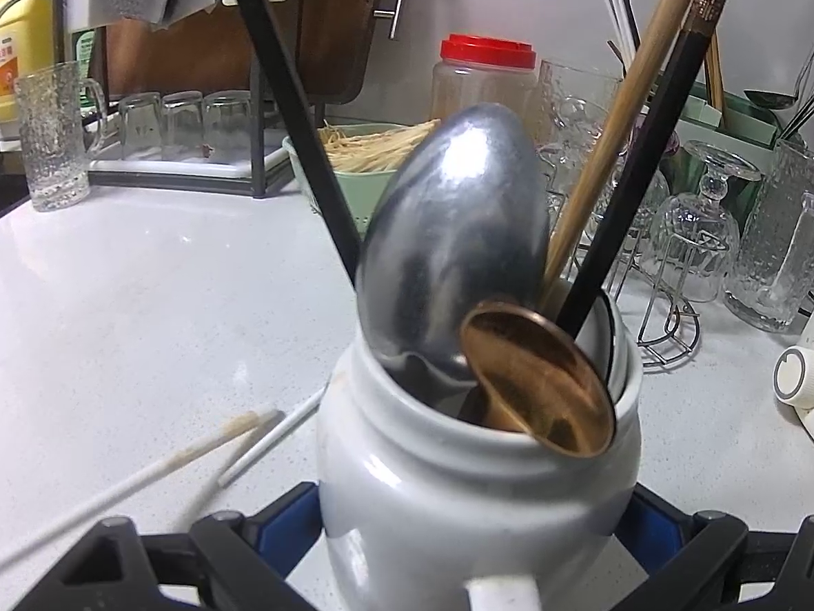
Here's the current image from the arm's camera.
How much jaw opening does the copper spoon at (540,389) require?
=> A grasp on the copper spoon at (540,389) requires a jaw opening of about 0.7 in.
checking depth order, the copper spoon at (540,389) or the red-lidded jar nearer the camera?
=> Looking at the copper spoon at (540,389) and the red-lidded jar, what sits nearer the lens is the copper spoon.
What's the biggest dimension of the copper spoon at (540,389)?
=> Based on the photo, the length of the copper spoon at (540,389) is estimated at 1.0 in.
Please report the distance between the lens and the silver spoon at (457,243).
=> Along the camera's viewing axis, the silver spoon at (457,243) is 3.1 in out.
